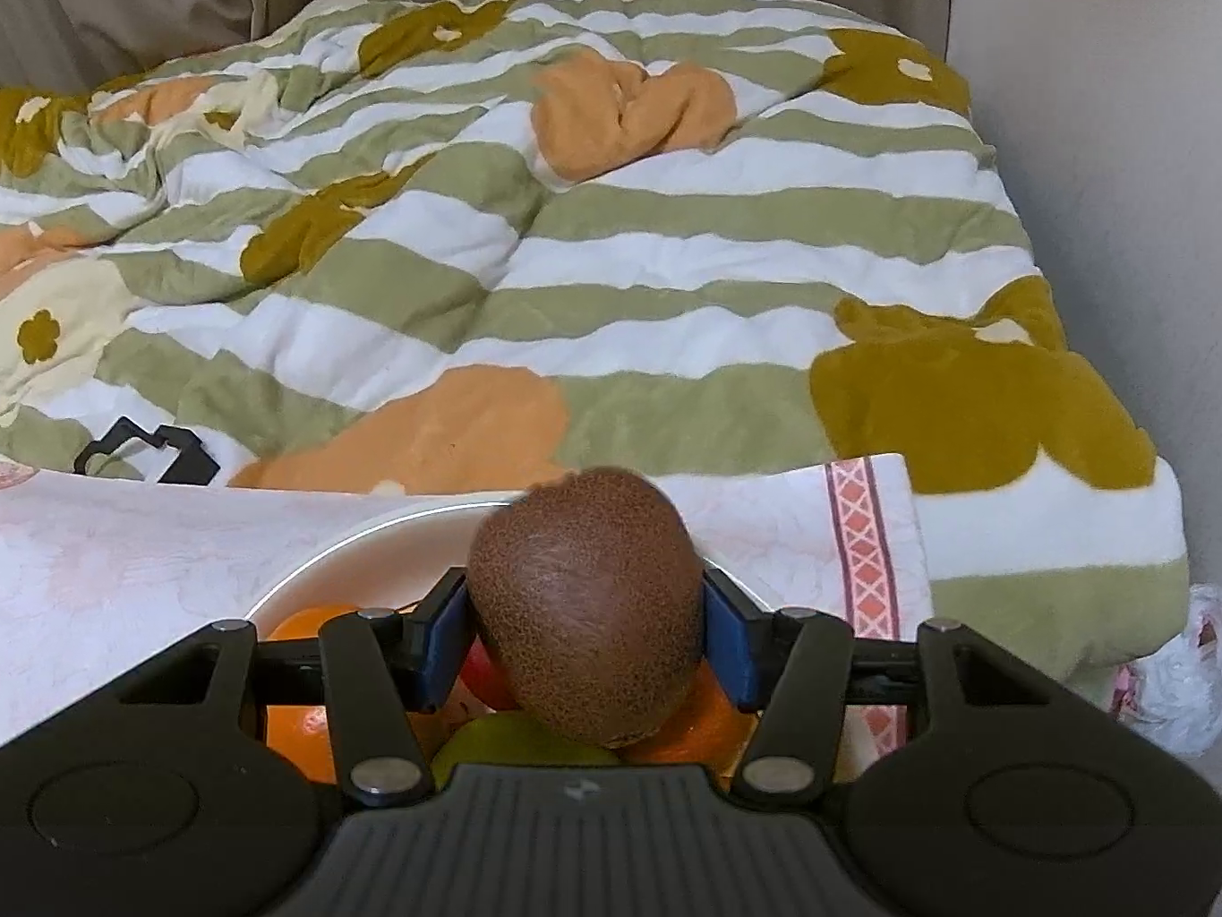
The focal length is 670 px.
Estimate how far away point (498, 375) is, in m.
0.47
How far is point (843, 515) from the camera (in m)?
0.23
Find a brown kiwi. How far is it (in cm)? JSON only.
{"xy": [582, 578], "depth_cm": 11.9}
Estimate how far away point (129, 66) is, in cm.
100.6
